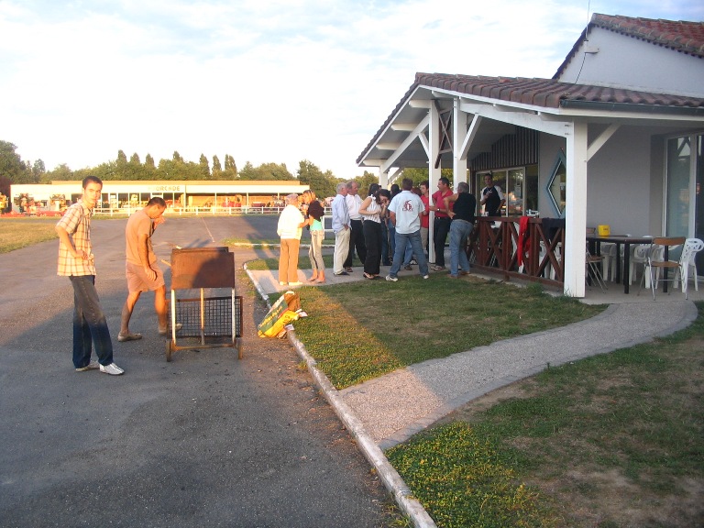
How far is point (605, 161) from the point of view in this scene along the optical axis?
12281 mm

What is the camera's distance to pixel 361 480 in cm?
427

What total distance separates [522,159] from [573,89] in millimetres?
4784

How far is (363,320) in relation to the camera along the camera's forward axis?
8.99m

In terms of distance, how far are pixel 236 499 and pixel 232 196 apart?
76.7 metres

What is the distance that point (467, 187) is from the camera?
12.1 m

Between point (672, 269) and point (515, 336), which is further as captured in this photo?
point (672, 269)

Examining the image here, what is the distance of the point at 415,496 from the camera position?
3809mm

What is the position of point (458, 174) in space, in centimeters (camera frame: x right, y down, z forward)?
(221, -185, 1329)

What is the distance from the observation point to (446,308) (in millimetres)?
9594

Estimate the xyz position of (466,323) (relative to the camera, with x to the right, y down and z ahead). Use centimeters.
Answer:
(151, 78, 853)

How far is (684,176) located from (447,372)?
7402mm

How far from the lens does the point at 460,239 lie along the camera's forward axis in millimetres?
12398

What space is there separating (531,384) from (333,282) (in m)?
7.43

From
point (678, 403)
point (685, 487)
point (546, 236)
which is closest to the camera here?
point (685, 487)

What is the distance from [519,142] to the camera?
1506cm

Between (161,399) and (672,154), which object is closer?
(161,399)

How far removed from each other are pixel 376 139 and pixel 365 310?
28.6 ft

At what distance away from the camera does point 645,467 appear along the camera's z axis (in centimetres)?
402

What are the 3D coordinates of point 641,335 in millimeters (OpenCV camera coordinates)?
(3276, 815, 7289)

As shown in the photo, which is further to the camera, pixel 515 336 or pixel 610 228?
pixel 610 228

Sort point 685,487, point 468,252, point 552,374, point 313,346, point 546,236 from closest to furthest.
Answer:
point 685,487, point 552,374, point 313,346, point 546,236, point 468,252

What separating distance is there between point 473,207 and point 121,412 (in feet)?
27.0
